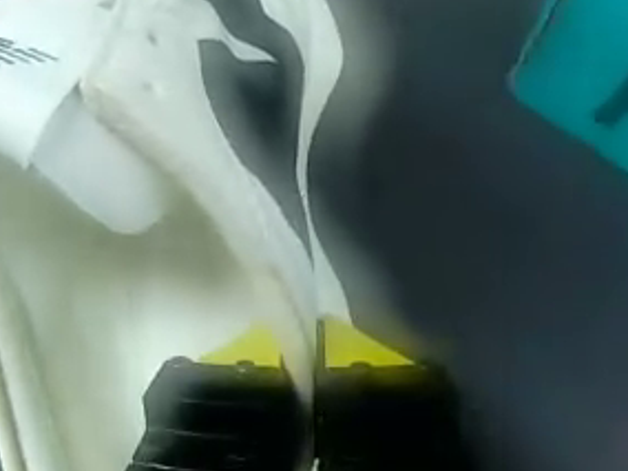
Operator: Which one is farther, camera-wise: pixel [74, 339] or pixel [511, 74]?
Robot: Pixel [511, 74]
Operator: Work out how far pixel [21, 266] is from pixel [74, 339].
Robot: Approx. 3 cm
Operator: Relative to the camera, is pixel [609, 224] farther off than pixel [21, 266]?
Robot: Yes
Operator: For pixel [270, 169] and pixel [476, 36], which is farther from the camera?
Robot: Pixel [476, 36]
